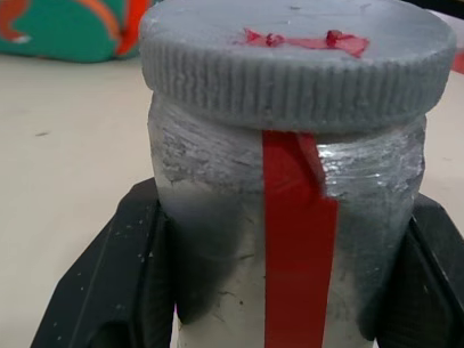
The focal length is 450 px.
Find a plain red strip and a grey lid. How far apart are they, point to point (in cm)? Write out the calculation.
Plain red strip: pixel (300, 215), depth ~ 6.1 cm
Grey lid: pixel (285, 88), depth ~ 5.6 cm
Difference across the image ~ 1.7 cm
Depth difference = 6.1 - 5.6 = 0.5 cm
Distance = sqrt(difference across the image**2 + depth difference**2) = sqrt(1.7**2 + 0.5**2) = 1.8 cm
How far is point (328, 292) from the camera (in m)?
0.07
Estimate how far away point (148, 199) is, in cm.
7.8
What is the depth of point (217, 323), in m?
0.07
